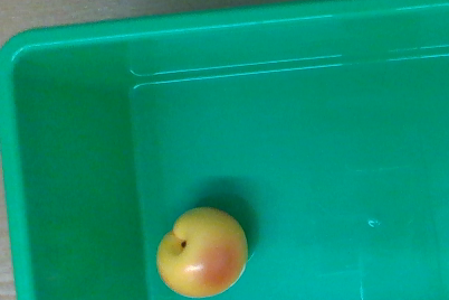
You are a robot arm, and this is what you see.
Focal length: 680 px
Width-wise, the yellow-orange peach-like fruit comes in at 2.4 inches.
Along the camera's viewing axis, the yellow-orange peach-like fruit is 17.7 inches out.
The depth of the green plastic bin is 16.8 inches.
